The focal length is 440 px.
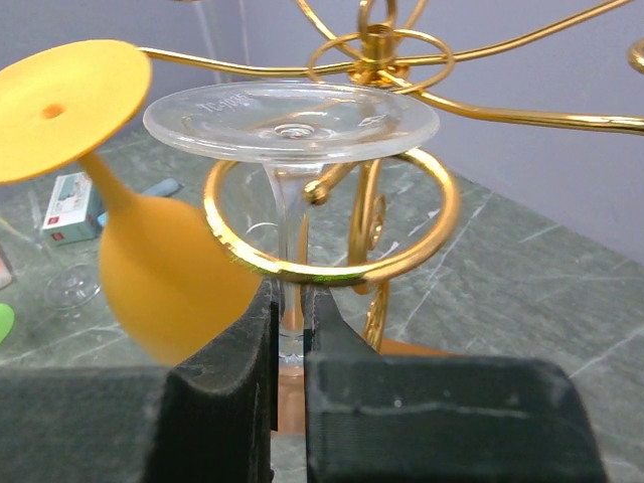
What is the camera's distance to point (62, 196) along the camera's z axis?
1.926 feet

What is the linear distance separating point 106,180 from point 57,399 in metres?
0.164

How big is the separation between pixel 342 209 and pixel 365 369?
55.0 cm

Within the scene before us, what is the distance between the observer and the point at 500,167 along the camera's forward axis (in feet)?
1.864

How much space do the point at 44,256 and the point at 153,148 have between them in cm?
24.5

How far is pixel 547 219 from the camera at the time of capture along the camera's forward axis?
0.547m

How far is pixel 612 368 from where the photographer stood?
41.1 cm

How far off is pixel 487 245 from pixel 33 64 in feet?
1.577

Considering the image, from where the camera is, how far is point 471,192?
58.9 centimetres

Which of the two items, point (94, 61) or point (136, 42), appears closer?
point (94, 61)

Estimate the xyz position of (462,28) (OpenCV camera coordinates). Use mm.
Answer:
(163, -247, 505)

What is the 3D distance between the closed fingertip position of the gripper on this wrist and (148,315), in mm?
96

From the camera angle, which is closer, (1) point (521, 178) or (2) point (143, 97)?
(2) point (143, 97)

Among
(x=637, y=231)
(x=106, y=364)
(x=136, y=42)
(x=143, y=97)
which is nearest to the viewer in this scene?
(x=143, y=97)

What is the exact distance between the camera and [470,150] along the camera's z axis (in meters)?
0.591

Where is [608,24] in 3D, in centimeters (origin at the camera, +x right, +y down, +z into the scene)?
(26.2, -19.8, 39.7)

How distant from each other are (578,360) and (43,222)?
0.674m

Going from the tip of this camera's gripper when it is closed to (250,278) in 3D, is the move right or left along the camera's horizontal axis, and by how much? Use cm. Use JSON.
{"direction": "left", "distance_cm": 3.0}

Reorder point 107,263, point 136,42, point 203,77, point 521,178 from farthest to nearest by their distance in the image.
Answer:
point 203,77 → point 136,42 → point 521,178 → point 107,263

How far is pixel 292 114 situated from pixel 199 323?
13.1 centimetres

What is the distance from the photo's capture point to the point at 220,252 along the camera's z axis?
0.213 meters

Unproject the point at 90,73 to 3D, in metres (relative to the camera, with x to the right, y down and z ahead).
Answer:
(-0.085, -0.061, 0.156)

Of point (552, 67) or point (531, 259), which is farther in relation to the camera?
point (531, 259)

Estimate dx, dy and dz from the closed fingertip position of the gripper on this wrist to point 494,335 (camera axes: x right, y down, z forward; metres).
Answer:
(0.181, 0.077, 0.293)

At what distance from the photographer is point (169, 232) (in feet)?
0.646

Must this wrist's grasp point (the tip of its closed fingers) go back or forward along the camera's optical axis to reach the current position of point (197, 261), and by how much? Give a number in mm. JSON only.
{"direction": "forward", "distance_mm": 54}

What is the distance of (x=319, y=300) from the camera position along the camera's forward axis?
4.76 inches
